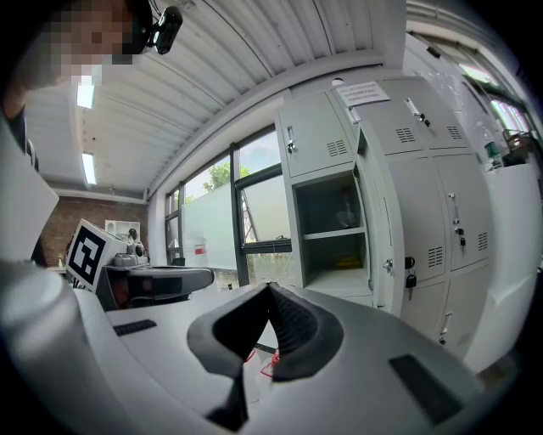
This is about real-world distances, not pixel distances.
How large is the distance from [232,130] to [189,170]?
1.27 metres

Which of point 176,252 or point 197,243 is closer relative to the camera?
point 197,243

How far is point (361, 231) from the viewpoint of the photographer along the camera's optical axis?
0.40 meters

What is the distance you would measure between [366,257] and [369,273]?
155mm

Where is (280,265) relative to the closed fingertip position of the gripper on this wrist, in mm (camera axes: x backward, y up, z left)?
(-1301, -481, -110)

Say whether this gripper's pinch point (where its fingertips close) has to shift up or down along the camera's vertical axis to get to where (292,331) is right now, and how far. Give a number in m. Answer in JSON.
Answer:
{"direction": "down", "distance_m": 0.029}

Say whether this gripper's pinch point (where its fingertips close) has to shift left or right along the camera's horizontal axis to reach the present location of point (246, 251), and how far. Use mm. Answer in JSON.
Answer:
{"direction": "left", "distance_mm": 284}

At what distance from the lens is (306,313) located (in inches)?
2.58

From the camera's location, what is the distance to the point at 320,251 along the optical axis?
793 millimetres

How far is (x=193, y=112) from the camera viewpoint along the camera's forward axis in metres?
1.27

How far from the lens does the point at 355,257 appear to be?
659mm

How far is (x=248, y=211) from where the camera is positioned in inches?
64.87

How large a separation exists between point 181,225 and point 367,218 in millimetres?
2879

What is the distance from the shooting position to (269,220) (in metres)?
1.52

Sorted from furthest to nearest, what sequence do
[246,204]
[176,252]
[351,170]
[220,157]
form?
[176,252] > [220,157] > [246,204] > [351,170]

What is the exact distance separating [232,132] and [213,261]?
1878mm

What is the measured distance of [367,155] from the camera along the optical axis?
239 millimetres

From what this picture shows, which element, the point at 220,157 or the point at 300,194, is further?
the point at 220,157

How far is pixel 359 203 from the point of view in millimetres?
503

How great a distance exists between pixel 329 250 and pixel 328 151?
1.920 ft

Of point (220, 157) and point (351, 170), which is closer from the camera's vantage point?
point (351, 170)

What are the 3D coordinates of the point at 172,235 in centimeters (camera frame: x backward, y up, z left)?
(-256.7, -40.1, 232.7)

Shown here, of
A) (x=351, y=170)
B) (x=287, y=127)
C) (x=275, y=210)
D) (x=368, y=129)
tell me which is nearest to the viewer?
(x=368, y=129)

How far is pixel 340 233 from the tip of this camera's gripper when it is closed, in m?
0.41

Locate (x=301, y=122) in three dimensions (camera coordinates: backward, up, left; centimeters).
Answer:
(-49.9, 44.1, -13.9)

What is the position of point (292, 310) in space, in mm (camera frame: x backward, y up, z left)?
(-78, -64, -15)

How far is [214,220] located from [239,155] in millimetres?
1033
